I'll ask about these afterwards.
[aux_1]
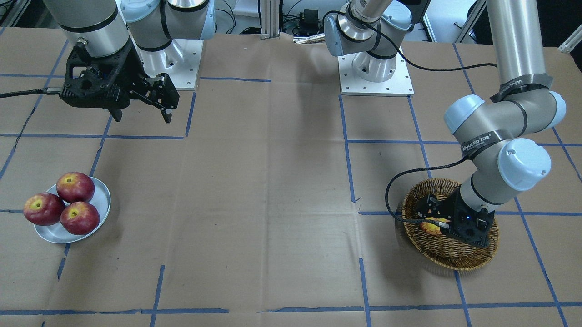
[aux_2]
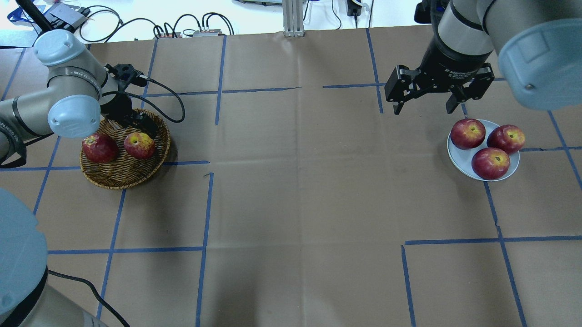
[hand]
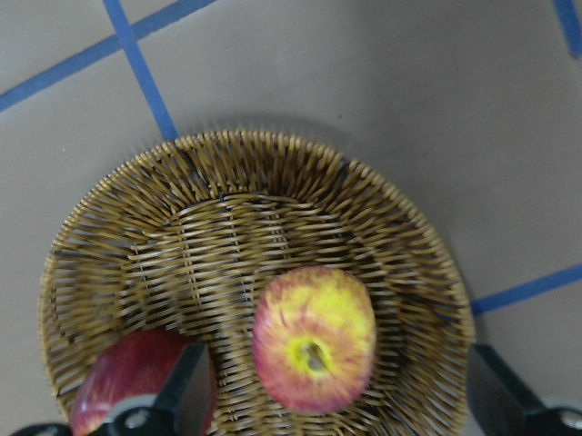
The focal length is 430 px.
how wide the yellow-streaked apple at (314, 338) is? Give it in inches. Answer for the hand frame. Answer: 2.6
